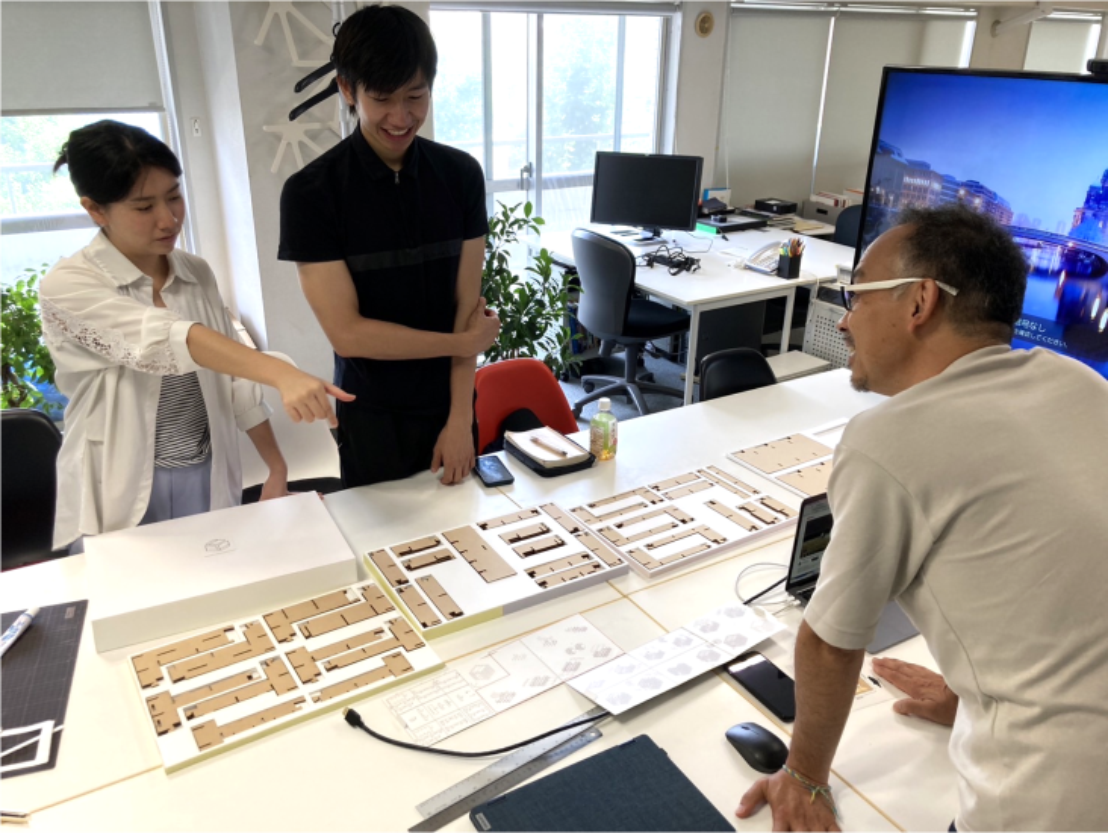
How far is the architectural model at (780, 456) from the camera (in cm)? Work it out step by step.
Opposite edges: (727, 457), (847, 421)
Physical size ≈ 32.2 cm
Size in the image = √((847 - 727)² + (457 - 421)²) = 125 px
Focal length ≈ 830 px
Distance from the camera = focal length × physical size / size in the image = 830 × 32.2 / 125 = 213.8 cm
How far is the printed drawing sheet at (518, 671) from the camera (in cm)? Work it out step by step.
Opposite edges: (402, 725), (598, 629)
Physical size ≈ 36.1 cm
Size in the image = √((598 - 402)² + (725 - 629)²) = 218 px
Distance from the camera = focal length × physical size / size in the image = 830 × 36.1 / 218 = 137.4 cm
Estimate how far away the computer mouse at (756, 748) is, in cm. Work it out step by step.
Opposite edges: (738, 723), (779, 770)
Physical size ≈ 9.2 cm
Size in the image = √((779 - 738)² + (770 - 723)²) = 62 px
Distance from the camera = focal length × physical size / size in the image = 830 × 9.2 / 62 = 123.2 cm
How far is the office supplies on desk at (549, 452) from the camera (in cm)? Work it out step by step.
Opposite edges: (507, 431), (574, 471)
Physical size ≈ 19.7 cm
Size in the image = √((574 - 507)² + (471 - 431)²) = 78 px
Distance from the camera = focal length × physical size / size in the image = 830 × 19.7 / 78 = 209.6 cm
